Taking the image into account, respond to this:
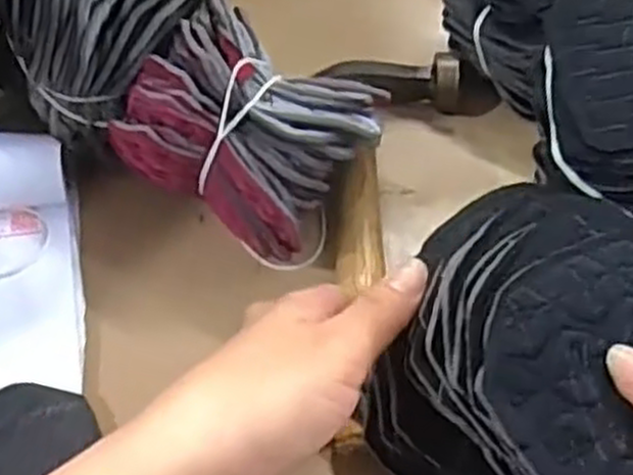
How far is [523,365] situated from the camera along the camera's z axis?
0.851 ft

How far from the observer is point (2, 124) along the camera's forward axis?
48.1cm

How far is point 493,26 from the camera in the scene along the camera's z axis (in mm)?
439

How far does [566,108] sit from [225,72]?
0.149 meters

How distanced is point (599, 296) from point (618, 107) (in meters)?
0.090

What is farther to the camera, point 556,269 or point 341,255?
point 341,255

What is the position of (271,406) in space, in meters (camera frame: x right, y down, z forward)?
(-0.014, 0.052, 0.251)

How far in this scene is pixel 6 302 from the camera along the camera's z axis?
0.391 meters

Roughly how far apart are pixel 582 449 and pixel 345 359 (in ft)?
0.264

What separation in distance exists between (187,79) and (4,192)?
5.09 inches

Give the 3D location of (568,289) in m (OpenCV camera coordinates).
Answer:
(0.083, 0.017, 0.271)

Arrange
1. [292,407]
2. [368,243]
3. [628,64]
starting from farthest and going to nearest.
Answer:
[368,243], [628,64], [292,407]

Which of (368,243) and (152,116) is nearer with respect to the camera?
(152,116)

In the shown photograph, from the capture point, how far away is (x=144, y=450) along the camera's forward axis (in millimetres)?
240

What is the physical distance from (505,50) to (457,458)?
23.5 cm

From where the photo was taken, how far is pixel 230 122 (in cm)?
36.6

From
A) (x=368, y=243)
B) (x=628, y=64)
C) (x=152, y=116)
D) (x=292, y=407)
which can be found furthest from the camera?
(x=368, y=243)

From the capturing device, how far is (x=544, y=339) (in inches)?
10.36

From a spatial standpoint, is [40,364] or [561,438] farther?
[40,364]

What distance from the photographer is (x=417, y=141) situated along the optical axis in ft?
1.540

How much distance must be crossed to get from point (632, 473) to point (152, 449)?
0.152 metres

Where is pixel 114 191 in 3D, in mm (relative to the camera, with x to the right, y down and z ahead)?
(-114, -26, 456)

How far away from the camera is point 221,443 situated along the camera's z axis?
0.244m
